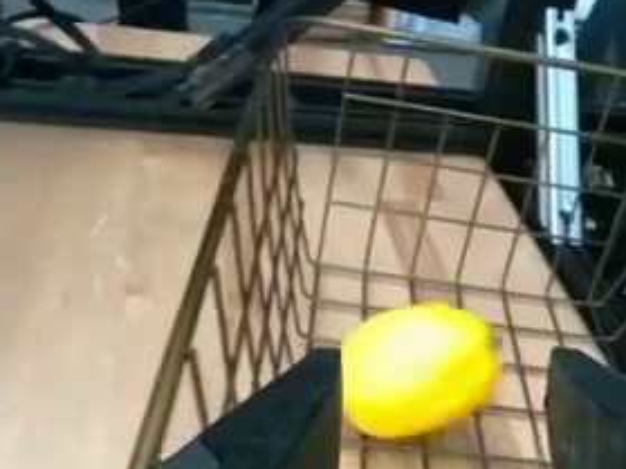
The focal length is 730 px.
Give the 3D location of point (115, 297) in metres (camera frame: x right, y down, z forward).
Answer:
(-0.090, 0.029, 0.343)

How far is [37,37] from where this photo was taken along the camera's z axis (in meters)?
0.486

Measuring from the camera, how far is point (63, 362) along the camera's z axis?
30.6 cm

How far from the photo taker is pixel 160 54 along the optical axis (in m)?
0.574

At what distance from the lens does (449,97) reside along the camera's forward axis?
546 mm

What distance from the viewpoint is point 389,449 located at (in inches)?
11.29

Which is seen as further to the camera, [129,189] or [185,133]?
[185,133]

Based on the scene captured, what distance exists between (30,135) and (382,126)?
0.225m

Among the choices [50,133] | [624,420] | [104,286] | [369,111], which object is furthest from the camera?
[369,111]

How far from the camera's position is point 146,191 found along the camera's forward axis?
42.0 cm

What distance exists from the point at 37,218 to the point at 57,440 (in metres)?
0.146

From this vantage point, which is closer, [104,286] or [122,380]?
[122,380]

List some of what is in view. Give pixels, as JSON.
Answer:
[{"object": "lemon", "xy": [420, 371]}]

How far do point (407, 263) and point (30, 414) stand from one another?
7.91 inches

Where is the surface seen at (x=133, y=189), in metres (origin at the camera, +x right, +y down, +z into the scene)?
(-0.099, -0.025, 0.418)

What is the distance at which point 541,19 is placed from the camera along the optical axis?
1.533 ft

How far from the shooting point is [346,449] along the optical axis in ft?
0.932

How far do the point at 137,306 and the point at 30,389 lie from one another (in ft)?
0.206
